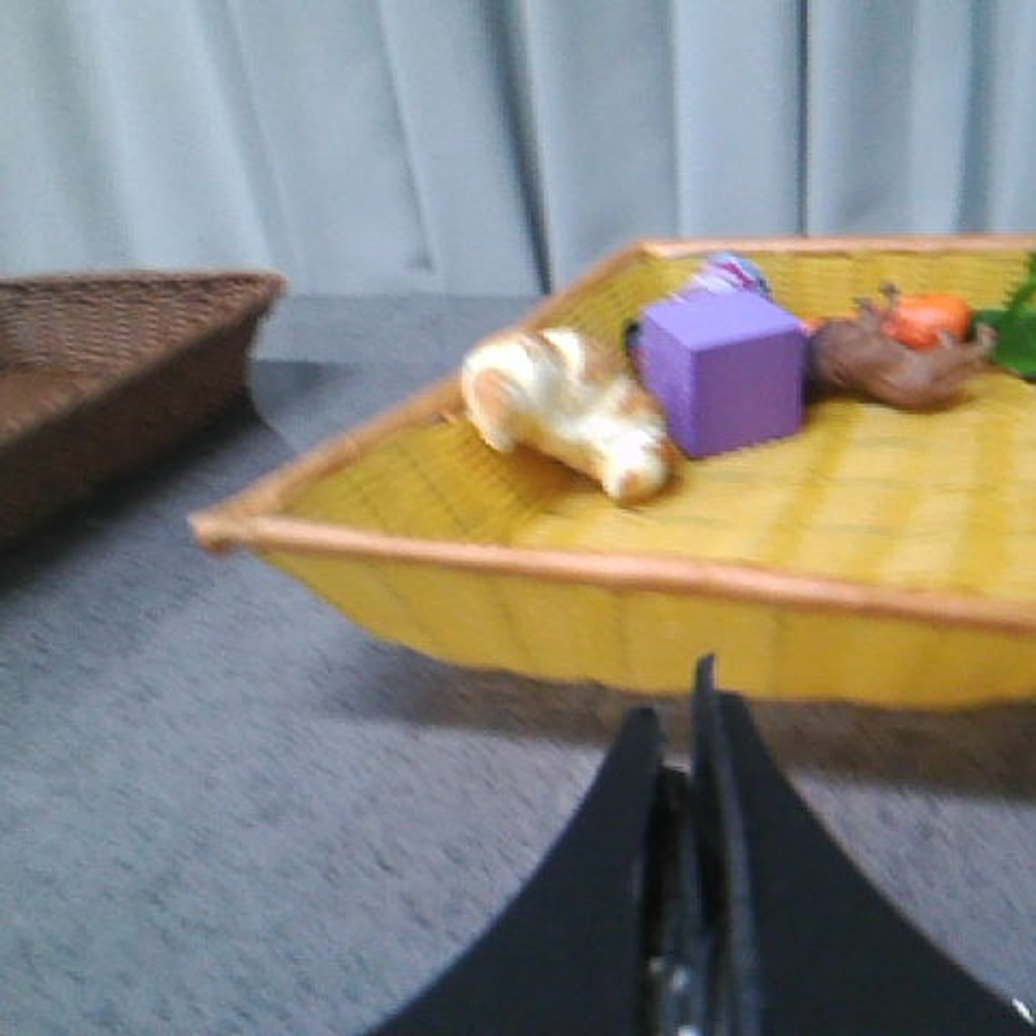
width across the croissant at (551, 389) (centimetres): 5.6
